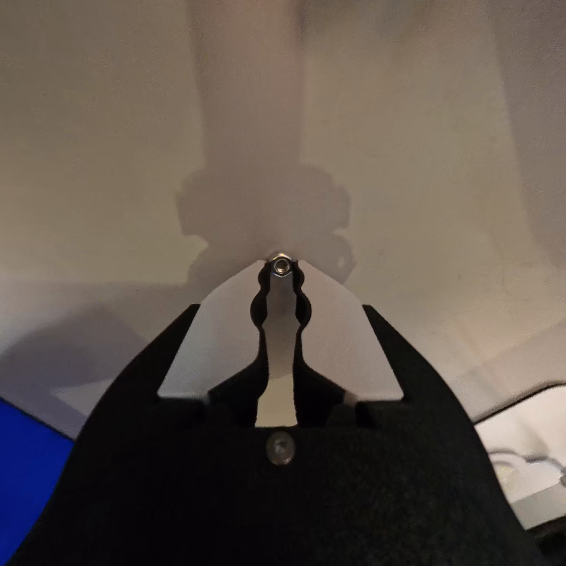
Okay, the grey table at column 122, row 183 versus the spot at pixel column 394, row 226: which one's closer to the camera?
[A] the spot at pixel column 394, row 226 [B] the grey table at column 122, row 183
B
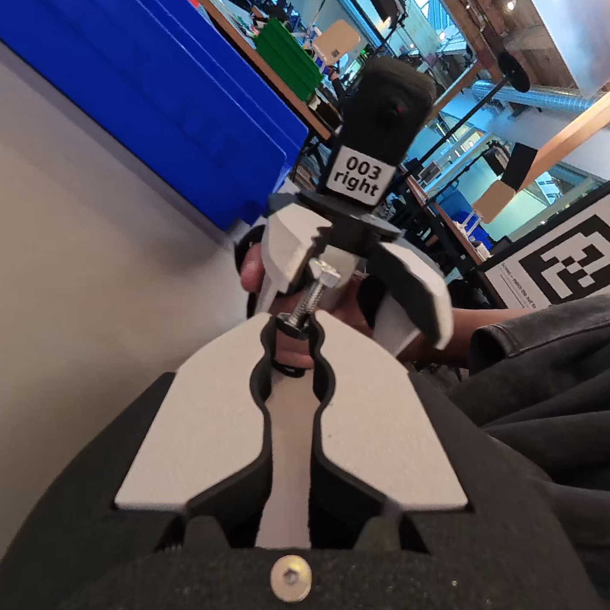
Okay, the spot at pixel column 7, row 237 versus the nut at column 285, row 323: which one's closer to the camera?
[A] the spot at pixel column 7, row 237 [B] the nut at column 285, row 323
B
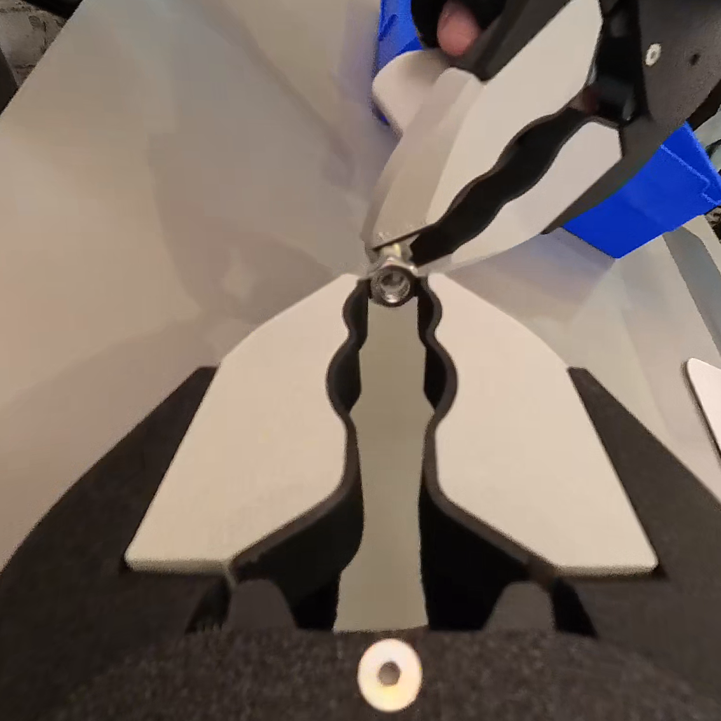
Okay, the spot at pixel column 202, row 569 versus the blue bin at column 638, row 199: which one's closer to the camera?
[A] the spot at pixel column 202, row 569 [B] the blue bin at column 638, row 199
A
